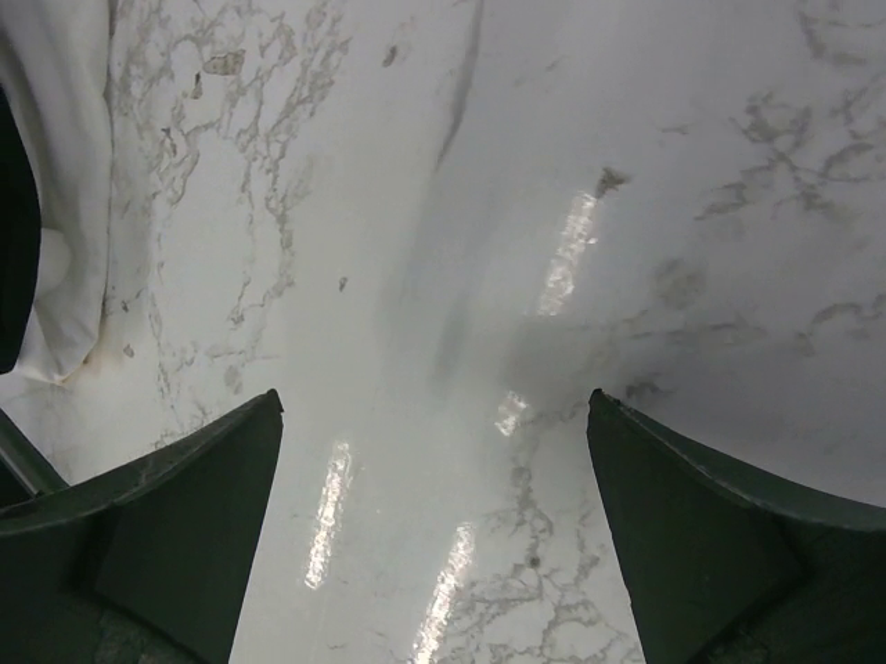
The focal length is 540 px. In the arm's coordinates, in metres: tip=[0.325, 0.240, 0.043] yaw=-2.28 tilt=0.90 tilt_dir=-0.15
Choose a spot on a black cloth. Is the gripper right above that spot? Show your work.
Black cloth: at (20, 228)
Going straight down, the gripper lands at: (486, 386)
Gap right in the image ≈ -0.217 m
Gap up in the image ≈ 0.055 m
Image right, in the arm's axes = (cos(yaw), sin(yaw)) = (cos(-2.28), sin(-2.28)) = (-0.651, -0.759)
Image up, in the arm's axes = (-sin(yaw), cos(yaw)) = (0.759, -0.651)
Move = gap right × image right + gap up × image up = -0.217 × (-0.651, -0.759) + 0.055 × (0.759, -0.651) = (0.183, 0.129) m
Target = tip + move = (0.325, 0.240) + (0.183, 0.129) = (0.508, 0.369) m
Distance to move = √(0.183² + 0.129²) = 0.224 m
Lined up (within 0.02 m)? 0.224 ≥ 0.02, so no
